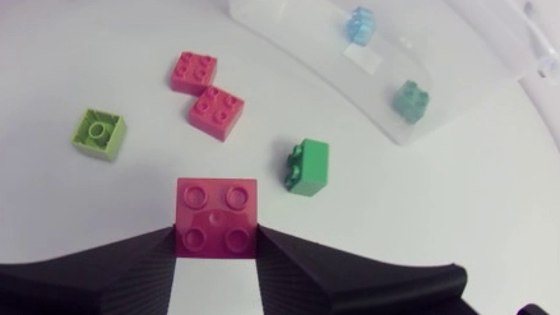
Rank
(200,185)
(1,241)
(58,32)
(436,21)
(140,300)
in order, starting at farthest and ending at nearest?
(436,21) > (58,32) > (1,241) > (200,185) > (140,300)

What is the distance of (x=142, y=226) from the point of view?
18.1 centimetres

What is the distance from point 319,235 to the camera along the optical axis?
0.21 meters

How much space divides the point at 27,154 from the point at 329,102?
0.898ft

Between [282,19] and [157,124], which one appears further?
[282,19]

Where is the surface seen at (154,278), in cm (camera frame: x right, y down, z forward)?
(-3.3, 3.4, 6.9)

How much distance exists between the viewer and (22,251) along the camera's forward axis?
0.14 meters

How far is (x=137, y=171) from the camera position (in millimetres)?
196

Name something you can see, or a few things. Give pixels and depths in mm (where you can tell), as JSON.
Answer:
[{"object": "container", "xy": [512, 51]}, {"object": "red brick", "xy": [217, 214], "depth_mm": 101}]

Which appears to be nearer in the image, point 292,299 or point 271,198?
point 292,299

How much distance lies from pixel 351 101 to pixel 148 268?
245 millimetres

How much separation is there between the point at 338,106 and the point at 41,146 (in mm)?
267

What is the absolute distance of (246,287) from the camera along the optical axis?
18.4cm

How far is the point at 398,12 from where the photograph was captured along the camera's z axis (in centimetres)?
16.3

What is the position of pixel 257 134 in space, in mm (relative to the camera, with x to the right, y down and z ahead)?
(-18, -18, 232)

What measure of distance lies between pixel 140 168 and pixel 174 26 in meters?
0.16

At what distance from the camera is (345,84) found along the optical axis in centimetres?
26.3

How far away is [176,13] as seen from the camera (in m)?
0.27
